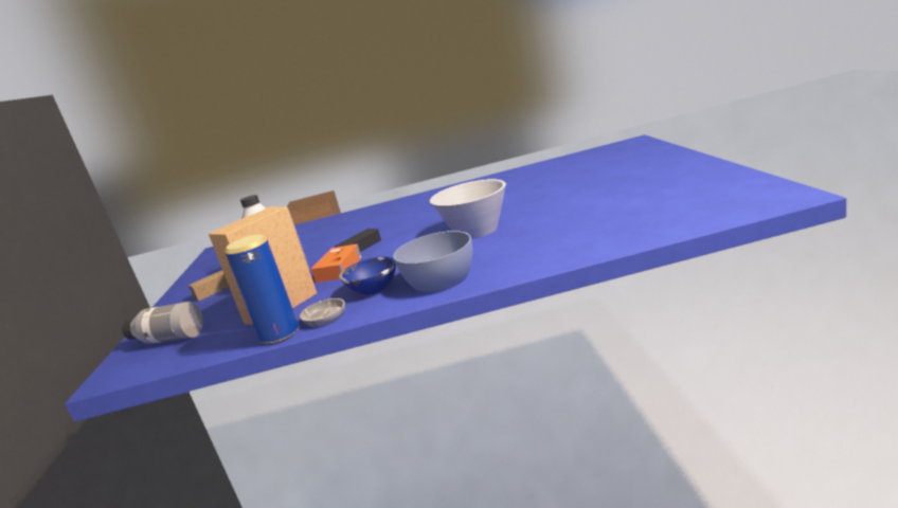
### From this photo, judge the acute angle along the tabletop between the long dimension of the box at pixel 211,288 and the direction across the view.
Approximately 43 degrees

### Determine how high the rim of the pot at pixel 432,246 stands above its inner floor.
Approximately 48 millimetres

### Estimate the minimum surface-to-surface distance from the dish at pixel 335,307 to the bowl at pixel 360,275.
Approximately 22 millimetres

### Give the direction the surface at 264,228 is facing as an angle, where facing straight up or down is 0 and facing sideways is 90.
Approximately 90 degrees

